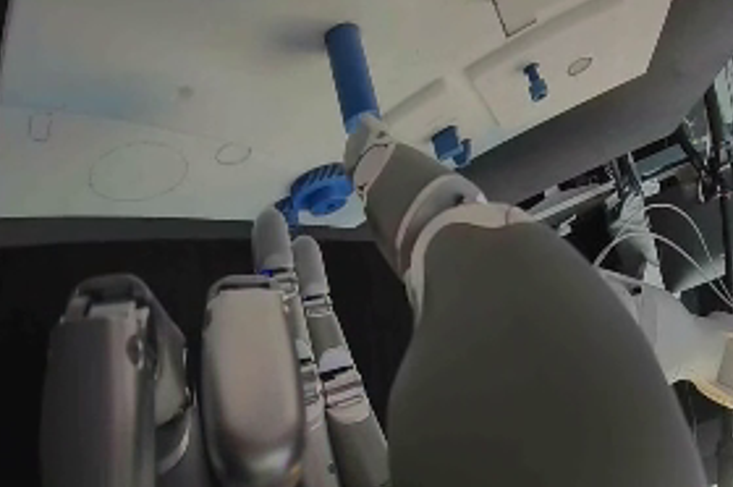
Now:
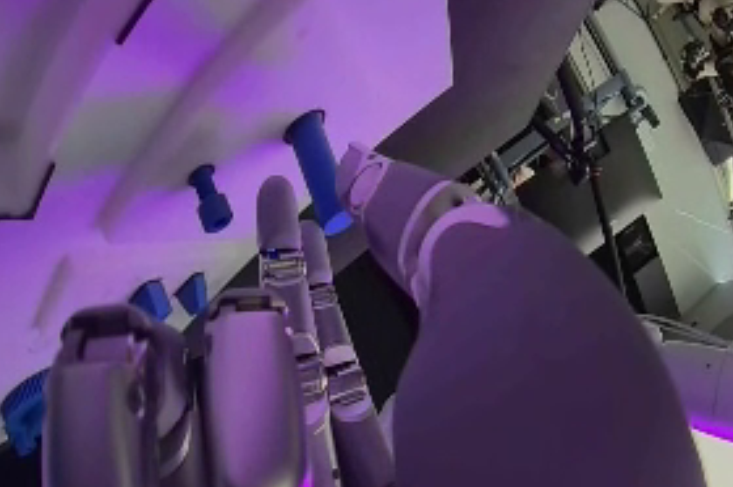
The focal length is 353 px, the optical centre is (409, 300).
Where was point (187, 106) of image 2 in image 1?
[550, 26]
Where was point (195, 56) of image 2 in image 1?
[566, 5]
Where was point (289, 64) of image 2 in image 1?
[595, 27]
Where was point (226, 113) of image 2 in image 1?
[561, 39]
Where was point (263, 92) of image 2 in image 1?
[578, 36]
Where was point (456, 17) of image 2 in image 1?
[660, 30]
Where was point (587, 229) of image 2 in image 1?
[707, 257]
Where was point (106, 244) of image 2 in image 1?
[460, 82]
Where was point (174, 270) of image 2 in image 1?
[463, 127]
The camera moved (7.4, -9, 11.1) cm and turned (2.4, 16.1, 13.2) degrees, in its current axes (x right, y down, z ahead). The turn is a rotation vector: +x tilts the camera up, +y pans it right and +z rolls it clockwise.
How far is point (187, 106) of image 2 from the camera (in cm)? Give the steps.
Same point in image 1: (550, 26)
Lens distortion: too large to triangulate
Estimated depth ~ 9.6 cm
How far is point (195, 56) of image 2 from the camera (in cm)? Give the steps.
Same point in image 1: (566, 5)
Lens distortion: too large to triangulate
Estimated depth ~ 8.5 cm
